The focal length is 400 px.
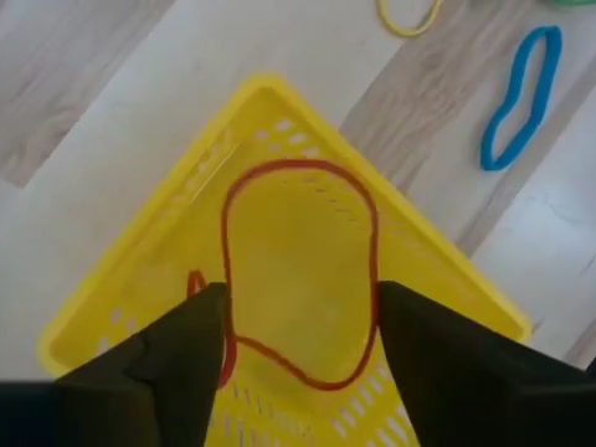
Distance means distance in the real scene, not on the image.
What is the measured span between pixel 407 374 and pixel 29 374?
0.529 feet

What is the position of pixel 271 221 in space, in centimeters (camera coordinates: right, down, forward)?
(-1.3, -0.1, 18.5)

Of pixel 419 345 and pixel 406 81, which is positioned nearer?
pixel 419 345

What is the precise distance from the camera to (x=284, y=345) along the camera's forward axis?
0.20 m

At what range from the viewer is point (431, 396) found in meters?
0.08

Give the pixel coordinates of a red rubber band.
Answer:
(298, 267)

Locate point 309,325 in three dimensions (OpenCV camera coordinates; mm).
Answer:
(5, 51, 199)

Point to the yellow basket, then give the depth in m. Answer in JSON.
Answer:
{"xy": [279, 248], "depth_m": 0.188}

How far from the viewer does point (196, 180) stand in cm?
17.0

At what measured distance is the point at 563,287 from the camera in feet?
0.83

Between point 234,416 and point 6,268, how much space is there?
0.364 ft

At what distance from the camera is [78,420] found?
1.41 inches

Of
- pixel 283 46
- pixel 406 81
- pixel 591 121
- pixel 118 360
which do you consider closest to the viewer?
pixel 118 360

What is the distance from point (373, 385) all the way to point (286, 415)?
1.81 inches

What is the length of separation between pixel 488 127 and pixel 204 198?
5.96 inches

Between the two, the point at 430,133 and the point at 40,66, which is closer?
the point at 40,66

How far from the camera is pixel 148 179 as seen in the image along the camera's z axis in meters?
0.17

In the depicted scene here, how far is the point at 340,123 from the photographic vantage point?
19.1cm

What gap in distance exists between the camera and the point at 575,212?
0.805 ft
